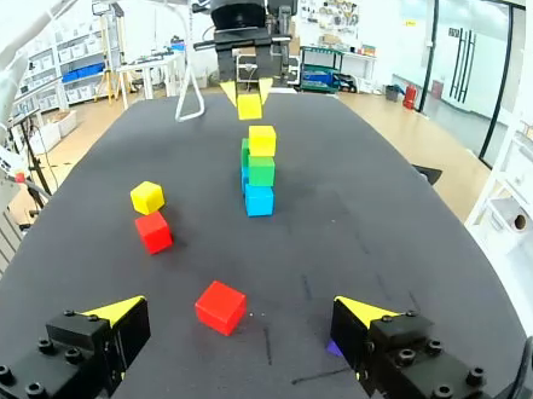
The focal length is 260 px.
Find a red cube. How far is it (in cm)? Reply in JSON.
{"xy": [151, 226], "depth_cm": 25.5}
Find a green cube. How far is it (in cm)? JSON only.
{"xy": [261, 166], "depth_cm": 29.4}
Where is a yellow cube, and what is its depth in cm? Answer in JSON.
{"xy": [149, 195], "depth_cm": 29.9}
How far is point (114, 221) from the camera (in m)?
0.30
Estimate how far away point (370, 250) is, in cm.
27.0
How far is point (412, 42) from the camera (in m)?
3.13
